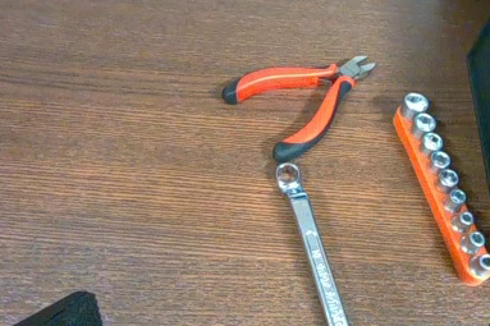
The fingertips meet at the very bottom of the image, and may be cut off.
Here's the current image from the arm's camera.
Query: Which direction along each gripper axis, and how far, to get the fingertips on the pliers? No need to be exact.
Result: Left 20 mm, then up 1 mm, then forward 205 mm
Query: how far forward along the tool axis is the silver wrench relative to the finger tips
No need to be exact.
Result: 152 mm
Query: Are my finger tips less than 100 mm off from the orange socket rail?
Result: No
